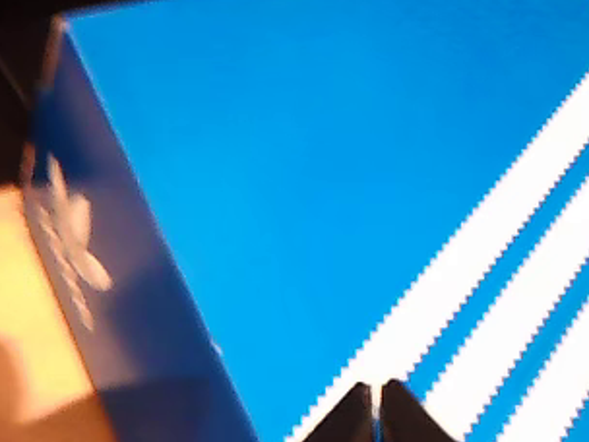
[request] Is the camera more than 10 cm away from the spot at pixel (270, 353)?
[reply] Yes.
[request] Is the camera more than 59 cm away from the spot at pixel (423, 132)?
[reply] No.
[request] Is the camera more than 10 cm away from the spot at pixel (351, 82)?
[reply] Yes.
[request] Is the camera more than 14 cm away from the spot at pixel (55, 340)?
[reply] Yes.
